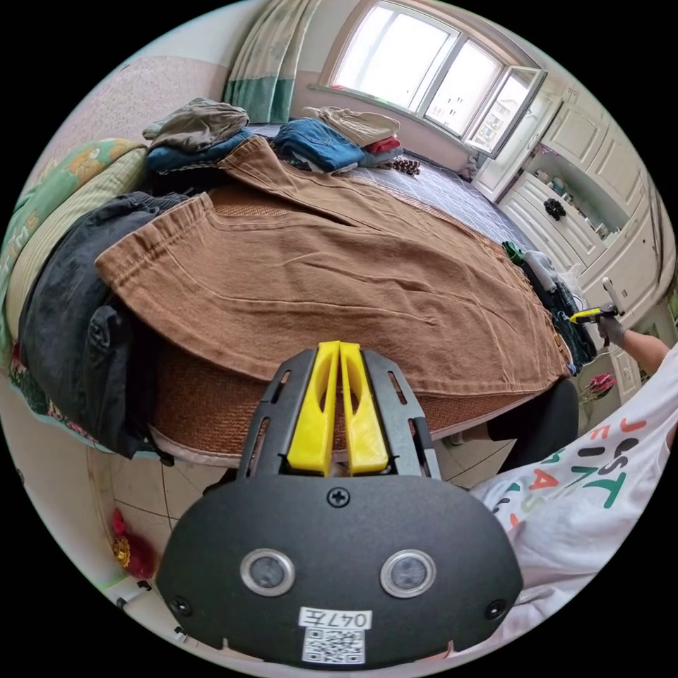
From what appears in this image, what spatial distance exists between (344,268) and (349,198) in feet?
1.350

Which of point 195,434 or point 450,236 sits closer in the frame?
point 195,434

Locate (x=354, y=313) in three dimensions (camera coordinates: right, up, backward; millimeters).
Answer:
(21, 47, -310)

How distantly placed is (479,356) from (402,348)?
0.212 meters

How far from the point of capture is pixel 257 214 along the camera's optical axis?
38.2 cm

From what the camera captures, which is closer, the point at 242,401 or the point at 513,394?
the point at 242,401

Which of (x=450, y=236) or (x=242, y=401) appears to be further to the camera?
(x=450, y=236)

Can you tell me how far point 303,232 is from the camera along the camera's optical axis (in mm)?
365

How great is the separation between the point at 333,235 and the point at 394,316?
214 millimetres

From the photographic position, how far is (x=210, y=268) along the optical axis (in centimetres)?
26.5

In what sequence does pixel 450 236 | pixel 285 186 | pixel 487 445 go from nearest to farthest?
pixel 285 186 < pixel 450 236 < pixel 487 445

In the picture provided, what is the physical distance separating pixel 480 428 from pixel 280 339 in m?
1.188

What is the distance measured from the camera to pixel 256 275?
29.4 centimetres

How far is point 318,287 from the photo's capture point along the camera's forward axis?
31.4 cm

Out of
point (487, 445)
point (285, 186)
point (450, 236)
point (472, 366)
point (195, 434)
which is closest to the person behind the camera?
point (195, 434)

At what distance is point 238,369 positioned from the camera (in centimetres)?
20.8

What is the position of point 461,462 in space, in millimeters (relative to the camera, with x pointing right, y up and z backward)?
(849, -831, -1099)

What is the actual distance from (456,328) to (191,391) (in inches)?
18.86

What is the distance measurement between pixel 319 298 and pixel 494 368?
41.5 cm

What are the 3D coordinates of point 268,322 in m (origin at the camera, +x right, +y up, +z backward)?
(-0.099, 0.029, -0.263)

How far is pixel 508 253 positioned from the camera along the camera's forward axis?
1015 millimetres

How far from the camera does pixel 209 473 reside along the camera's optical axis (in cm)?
73.1

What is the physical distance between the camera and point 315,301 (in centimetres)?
30.0
